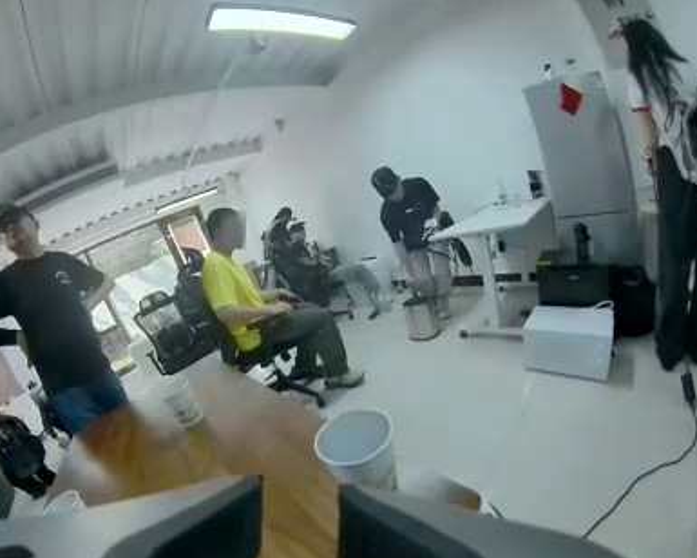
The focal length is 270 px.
Input: From this vantage point, how far off is pixel (149,230)?
Output: 4.99m
Input: What depth does the camera see pixel (131,374) at?
Output: 3.77m
Input: How far is pixel (328,453) from me, looking through this camera?
Output: 0.23m
Input: please estimate depth for pixel (292,230)
Output: 3.03m
